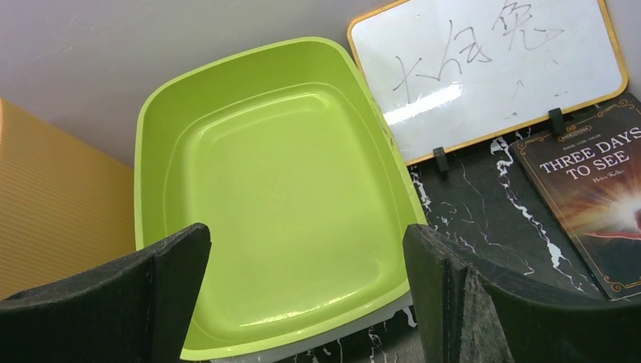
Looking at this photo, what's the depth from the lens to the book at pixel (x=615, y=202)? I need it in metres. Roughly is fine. 0.39 meters
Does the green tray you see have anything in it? No, the green tray is empty.
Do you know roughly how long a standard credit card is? A standard credit card is about 8.6 centimetres long.
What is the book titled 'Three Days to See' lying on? The black, white-veined surface
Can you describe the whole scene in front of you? A light green plastic tray sits between my two dark gripper fingers, on a black surface with white marble-like veins. Behind it on the right, a small whiteboard with handwriting and a yellowish edge is held up by black clips, with a dark-covered book near it. On the left is a tan, ridged object, and a plain greyish surface fills the background.
